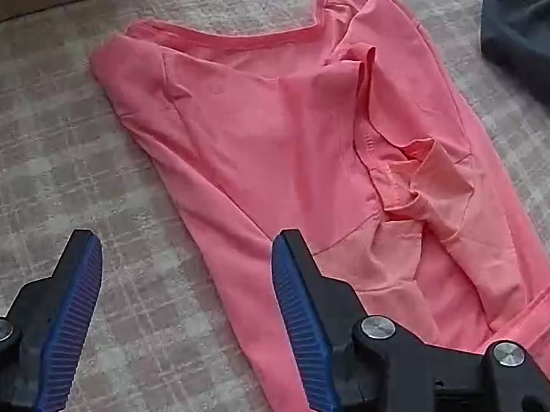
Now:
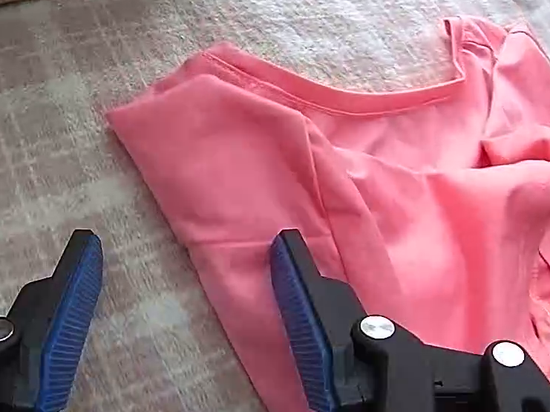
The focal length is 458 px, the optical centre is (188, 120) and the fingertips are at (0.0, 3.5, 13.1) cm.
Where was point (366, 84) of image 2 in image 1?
[247, 38]
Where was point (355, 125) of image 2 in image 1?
[229, 54]
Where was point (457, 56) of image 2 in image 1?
[318, 12]
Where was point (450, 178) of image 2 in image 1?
[287, 79]
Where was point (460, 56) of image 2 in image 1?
[321, 12]
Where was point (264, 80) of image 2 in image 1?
[166, 33]
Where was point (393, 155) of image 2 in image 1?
[254, 70]
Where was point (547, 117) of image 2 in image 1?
[397, 45]
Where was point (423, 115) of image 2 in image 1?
[282, 48]
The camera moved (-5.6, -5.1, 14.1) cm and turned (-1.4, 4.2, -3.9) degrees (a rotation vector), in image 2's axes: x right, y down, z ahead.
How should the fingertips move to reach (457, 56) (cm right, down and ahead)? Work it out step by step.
Match in image 1: (318, 12)
Lens distortion: too large to triangulate
Depth by eye ~ 20.4 cm
Right of the camera ~ 13.8 cm
Down from the camera ~ -3.3 cm
Offset = (right, down, depth) - fingertips = (13.8, -3.3, 20.4) - (0.0, 3.5, 13.1) = (13.8, -6.8, 7.3) cm
If I closed now, would that point be between the fingertips? no
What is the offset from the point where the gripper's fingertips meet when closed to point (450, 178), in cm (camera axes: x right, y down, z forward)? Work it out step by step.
Match in image 1: (287, 79)
Lens distortion: too large to triangulate
Depth by eye ~ 14.5 cm
Right of the camera ~ 9.5 cm
Down from the camera ~ 2.1 cm
Offset = (right, down, depth) - fingertips = (9.5, 2.1, 14.5) - (0.0, 3.5, 13.1) = (9.5, -1.4, 1.4) cm
If I closed now, would that point be between the fingertips? no
